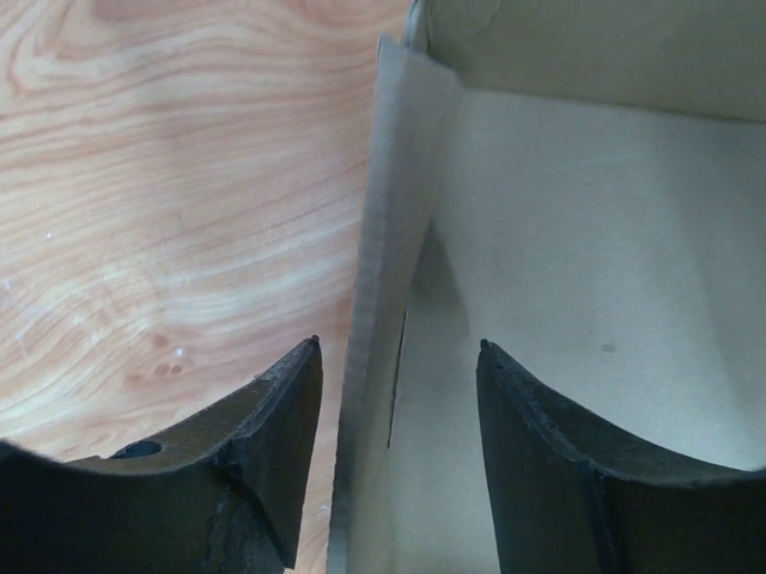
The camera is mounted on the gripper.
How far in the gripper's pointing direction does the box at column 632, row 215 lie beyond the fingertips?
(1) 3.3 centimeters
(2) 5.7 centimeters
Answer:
(1)
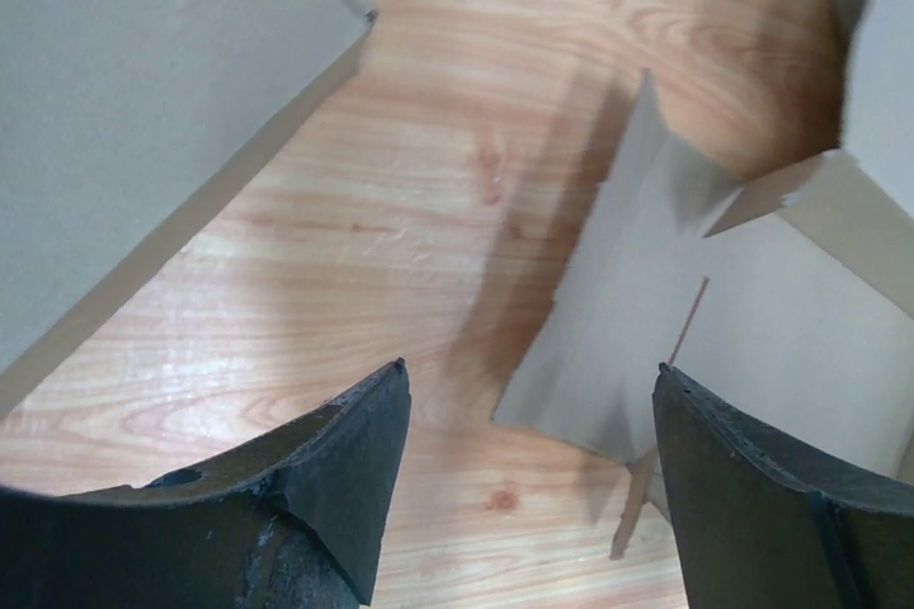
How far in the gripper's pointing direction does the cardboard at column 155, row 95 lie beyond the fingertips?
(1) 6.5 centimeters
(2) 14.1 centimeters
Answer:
(1)
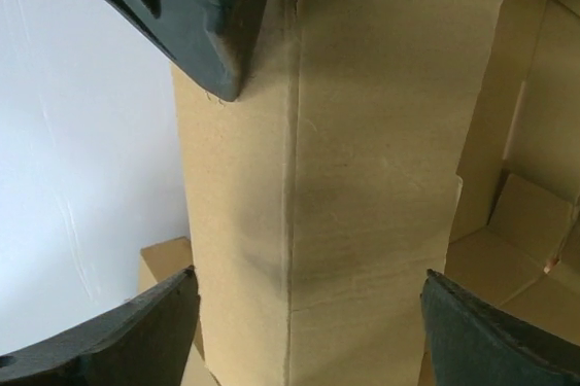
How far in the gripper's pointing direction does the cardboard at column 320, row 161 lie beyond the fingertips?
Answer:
1.6 centimeters
